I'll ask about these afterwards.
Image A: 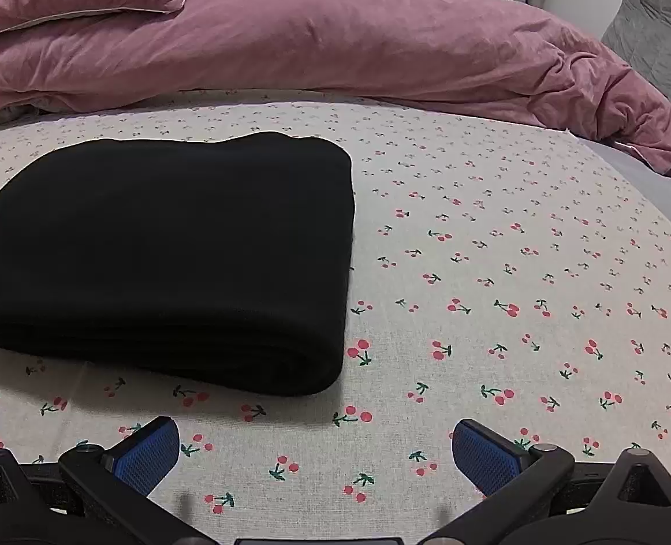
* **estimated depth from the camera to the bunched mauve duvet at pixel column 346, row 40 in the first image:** 61.6 cm
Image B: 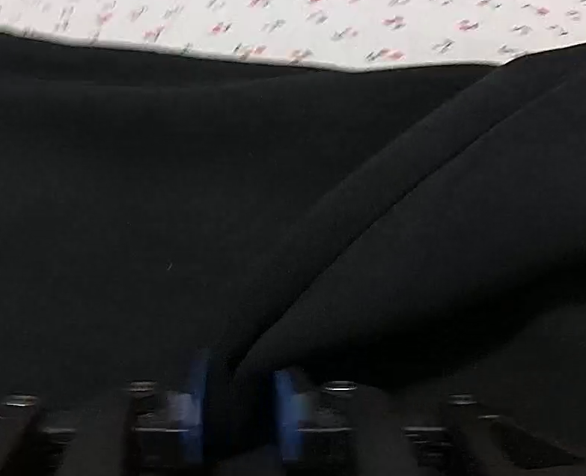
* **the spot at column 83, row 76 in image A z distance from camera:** 56.6 cm
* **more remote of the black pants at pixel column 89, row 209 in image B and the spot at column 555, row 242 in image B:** the black pants at pixel column 89, row 209 in image B
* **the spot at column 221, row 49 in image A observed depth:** 58.6 cm
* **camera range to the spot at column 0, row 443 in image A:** 15.6 cm
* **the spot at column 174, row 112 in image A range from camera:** 58.6 cm
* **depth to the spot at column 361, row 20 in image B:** 34.3 cm
